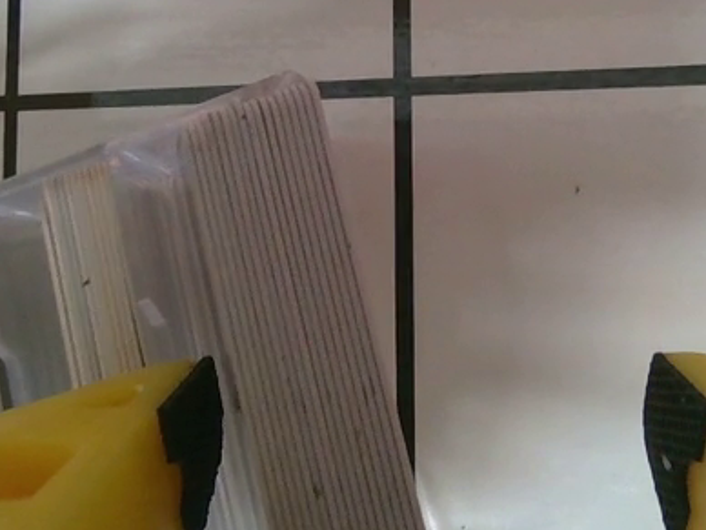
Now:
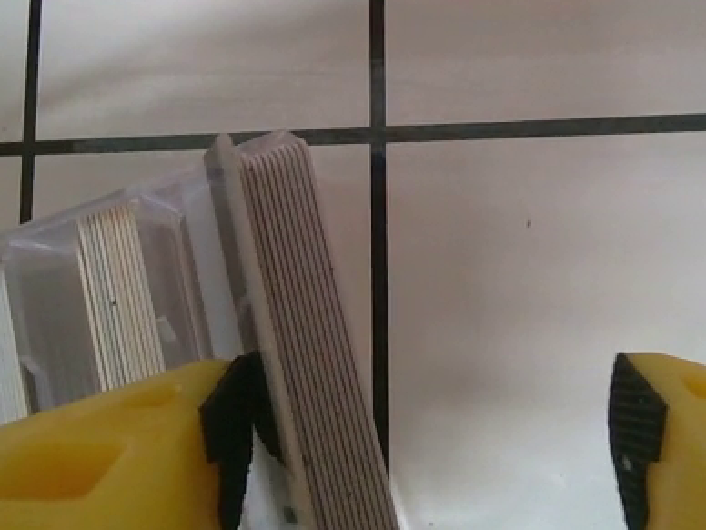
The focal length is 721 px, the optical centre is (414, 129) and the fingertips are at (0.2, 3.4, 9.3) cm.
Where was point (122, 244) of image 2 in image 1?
[96, 213]
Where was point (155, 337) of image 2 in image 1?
[136, 322]
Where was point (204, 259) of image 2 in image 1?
[199, 228]
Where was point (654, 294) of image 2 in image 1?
out of view
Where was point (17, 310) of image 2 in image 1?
out of view
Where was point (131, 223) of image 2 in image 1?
[107, 187]
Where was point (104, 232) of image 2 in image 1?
[75, 198]
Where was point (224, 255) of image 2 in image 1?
[217, 225]
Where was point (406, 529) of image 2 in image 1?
out of view
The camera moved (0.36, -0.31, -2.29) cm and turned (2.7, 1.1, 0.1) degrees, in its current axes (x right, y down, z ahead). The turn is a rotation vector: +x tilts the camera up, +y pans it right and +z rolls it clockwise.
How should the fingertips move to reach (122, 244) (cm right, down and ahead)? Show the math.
Match in image 1: (96, 213)
Lens distortion: small
Without the rotation = (96, 213) rotated by (-2.7, -1.1, -0.1) degrees = (77, 249)
Shift in x = 77 - 122 = -45 px
Pixels from centre = 77 - 414 = -337 px
Depth = (focal length · move right - pixels from centre · move ahead) / shift = (721 · 0.36 - (-337) · (-2.29)) / (-45) = (259.56 - 771.73) / (-45) = -512.17 / (-45) = 11.4 cm
Right of the camera = (x - centre x) · depth / focal length = (122 - 414) · 11.4 / 721 = -4.6 cm
Down from the camera = (y - centre y) · depth / focal length = (244 - 129) · 11.4 / 721 = 1.8 cm
From the fingertips = (right, down, depth) - fingertips = (-4.6, 1.8, 11.4) - (0.2, 3.4, 9.3) = (-4.8, -1.6, 2.1) cm
Between the fingers? no
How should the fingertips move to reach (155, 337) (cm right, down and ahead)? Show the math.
Match in image 1: (136, 322)
Lens distortion: small
Without the rotation = (136, 322) rotated by (-2.7, -1.1, -0.1) degrees = (116, 361)
Shift in x = 116 - 155 = -39 px
Pixels from centre = 116 - 414 = -298 px
Depth = (focal length · move right - pixels from centre · move ahead) / shift = (721 · 0.36 - (-298) · (-2.29)) / (-39) = (259.56 - 682.42) / (-39) = -422.86 / (-39) = 10.8 cm
Right of the camera = (x - centre x) · depth / focal length = (155 - 414) · 10.8 / 721 = -3.9 cm
Down from the camera = (y - centre y) · depth / focal length = (337 - 129) · 10.8 / 721 = 3.1 cm
From the fingertips = (right, down, depth) - fingertips = (-3.9, 3.1, 10.8) - (0.2, 3.4, 9.3) = (-4.1, -0.3, 1.5) cm
Between the fingers? maybe
